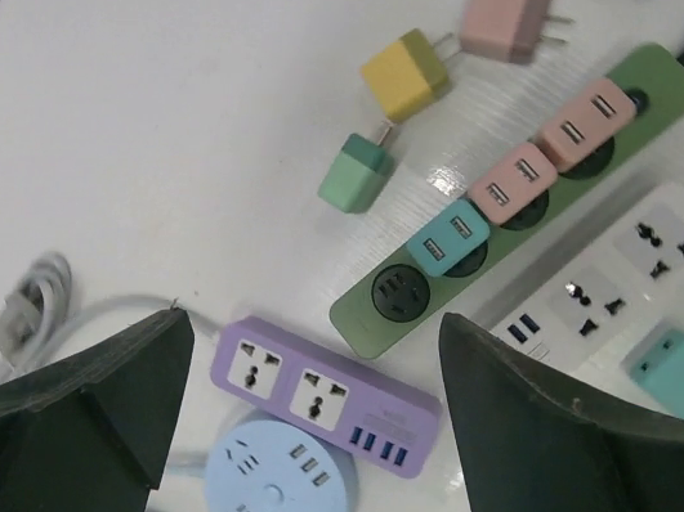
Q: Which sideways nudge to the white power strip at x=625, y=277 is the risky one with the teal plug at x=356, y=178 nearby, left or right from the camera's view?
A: left
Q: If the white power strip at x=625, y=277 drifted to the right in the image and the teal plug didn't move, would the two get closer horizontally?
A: no
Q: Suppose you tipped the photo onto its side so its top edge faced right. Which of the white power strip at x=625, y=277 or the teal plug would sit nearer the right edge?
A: the teal plug
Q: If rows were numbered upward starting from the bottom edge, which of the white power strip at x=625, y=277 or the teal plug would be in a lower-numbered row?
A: the white power strip
